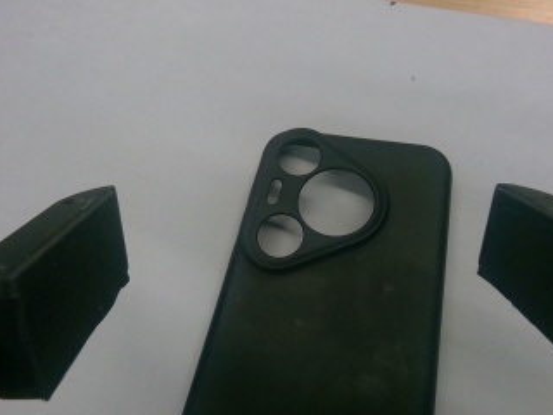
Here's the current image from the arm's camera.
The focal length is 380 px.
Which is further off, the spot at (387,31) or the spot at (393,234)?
the spot at (387,31)
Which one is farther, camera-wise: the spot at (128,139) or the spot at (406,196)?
the spot at (128,139)
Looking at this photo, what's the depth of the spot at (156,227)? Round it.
about 17 centimeters
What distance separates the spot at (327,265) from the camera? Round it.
about 14 centimeters
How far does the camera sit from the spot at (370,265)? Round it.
about 13 centimeters
